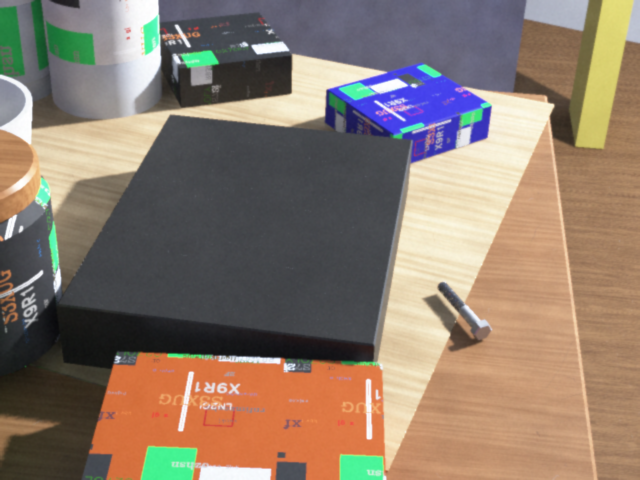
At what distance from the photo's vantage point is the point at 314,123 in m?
0.745

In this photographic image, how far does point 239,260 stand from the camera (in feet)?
1.787

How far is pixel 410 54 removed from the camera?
1175 millimetres

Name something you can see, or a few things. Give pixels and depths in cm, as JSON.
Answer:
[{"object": "bolt", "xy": [465, 312], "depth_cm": 56.4}]

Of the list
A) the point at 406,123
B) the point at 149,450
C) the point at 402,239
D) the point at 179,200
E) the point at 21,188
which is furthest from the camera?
the point at 406,123

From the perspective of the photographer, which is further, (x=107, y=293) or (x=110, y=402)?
(x=107, y=293)

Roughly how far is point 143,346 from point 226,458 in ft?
0.310

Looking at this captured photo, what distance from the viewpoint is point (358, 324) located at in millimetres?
506

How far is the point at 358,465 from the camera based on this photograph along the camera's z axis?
44.2cm

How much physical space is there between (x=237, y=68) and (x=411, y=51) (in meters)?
0.455

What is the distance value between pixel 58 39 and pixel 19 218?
0.263 meters

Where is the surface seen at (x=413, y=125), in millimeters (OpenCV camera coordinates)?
(59, -73, 691)

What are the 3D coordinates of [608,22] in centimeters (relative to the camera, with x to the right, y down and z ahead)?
(64.5, -48.6, 244.0)

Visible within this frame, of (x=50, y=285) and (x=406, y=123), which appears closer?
(x=50, y=285)

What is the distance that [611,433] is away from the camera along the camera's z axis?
181.3 cm

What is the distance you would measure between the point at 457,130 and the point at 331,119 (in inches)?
3.38

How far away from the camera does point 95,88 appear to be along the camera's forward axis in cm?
72.6

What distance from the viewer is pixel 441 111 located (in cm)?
70.8
